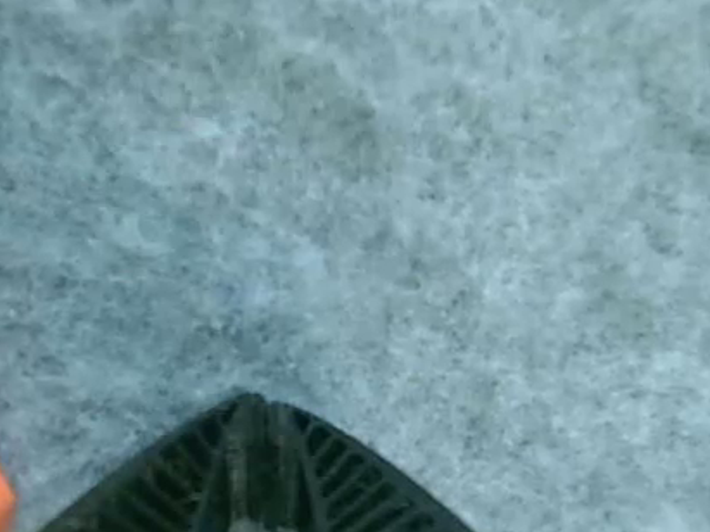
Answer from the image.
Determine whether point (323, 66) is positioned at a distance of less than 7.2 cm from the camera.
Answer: no
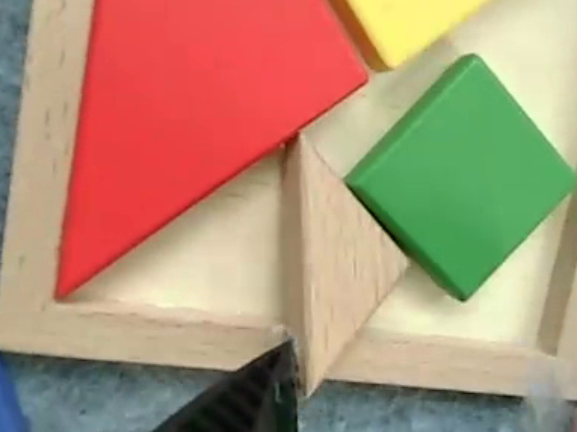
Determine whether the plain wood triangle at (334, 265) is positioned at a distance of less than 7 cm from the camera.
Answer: no
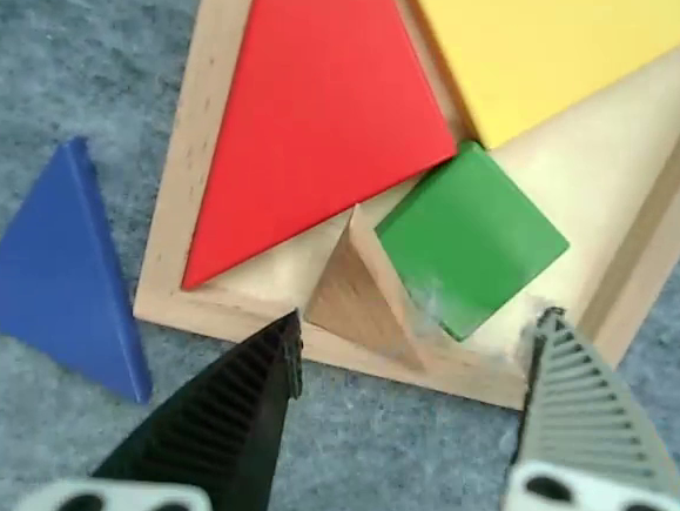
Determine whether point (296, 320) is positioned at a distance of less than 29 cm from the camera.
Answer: yes
